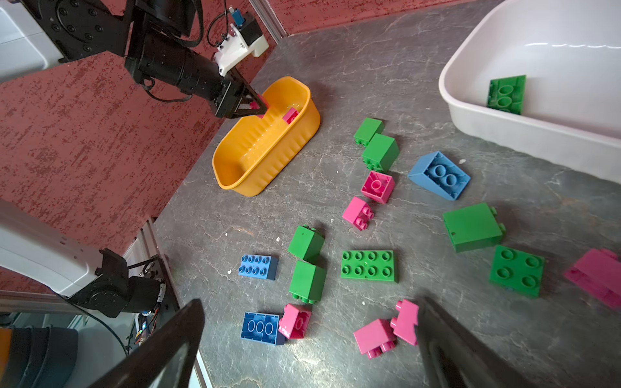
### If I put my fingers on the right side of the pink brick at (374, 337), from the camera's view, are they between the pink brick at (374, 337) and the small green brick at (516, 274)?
yes

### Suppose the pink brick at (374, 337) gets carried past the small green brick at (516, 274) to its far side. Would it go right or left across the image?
right

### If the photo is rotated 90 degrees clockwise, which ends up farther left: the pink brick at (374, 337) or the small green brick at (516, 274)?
the pink brick

